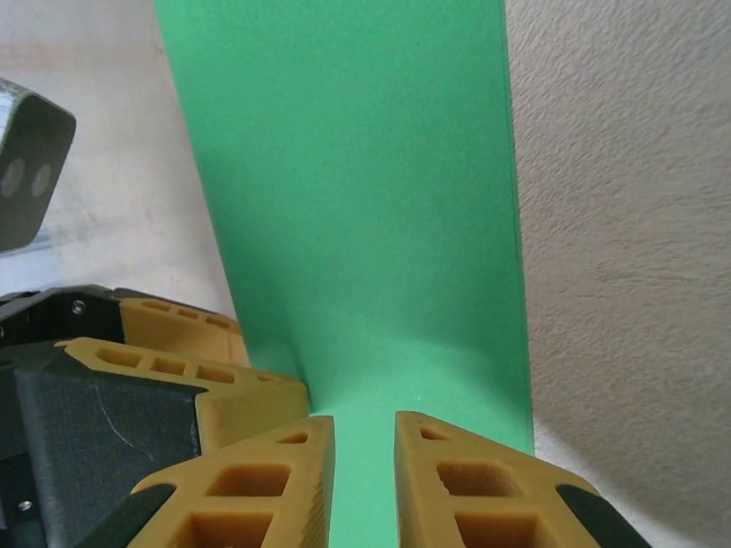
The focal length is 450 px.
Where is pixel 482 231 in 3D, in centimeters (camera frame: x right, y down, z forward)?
(2.3, -0.8, 8.8)

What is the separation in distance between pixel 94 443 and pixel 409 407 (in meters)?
0.073

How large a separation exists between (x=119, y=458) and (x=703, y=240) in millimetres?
115

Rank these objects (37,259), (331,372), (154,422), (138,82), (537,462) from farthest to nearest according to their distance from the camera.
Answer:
(37,259)
(138,82)
(331,372)
(154,422)
(537,462)

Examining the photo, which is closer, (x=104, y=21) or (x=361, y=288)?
(x=361, y=288)

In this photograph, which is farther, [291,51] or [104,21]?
[104,21]

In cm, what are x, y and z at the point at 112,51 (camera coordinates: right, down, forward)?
(-11.6, -10.2, 20.6)

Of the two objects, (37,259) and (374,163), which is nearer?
(374,163)

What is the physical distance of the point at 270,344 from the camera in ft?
0.471

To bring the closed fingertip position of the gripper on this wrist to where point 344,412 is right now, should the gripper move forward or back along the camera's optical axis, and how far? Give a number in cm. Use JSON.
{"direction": "forward", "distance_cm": 3.9}

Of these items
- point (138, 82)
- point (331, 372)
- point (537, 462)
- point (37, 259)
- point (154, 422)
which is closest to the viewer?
point (537, 462)

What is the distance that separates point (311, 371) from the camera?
0.135 meters

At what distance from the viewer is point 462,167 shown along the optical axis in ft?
0.285

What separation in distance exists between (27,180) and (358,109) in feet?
0.301

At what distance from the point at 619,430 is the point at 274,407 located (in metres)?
0.081

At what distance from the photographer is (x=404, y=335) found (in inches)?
4.40

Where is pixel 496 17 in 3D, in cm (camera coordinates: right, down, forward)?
(2.2, -4.2, 7.4)

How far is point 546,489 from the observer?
0.205 feet

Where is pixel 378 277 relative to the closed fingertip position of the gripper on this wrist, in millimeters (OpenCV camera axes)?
(3, -32, 18)

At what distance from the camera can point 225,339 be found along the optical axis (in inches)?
6.60

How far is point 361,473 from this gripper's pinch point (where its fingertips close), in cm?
5.2

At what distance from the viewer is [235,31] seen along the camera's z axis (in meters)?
0.118

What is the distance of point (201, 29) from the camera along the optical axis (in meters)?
0.125

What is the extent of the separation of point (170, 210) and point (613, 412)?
0.643 feet

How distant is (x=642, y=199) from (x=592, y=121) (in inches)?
0.54

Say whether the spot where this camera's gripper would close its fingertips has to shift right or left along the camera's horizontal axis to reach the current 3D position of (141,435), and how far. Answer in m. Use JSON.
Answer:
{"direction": "left", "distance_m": 0.049}

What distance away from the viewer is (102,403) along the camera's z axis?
9.4 centimetres
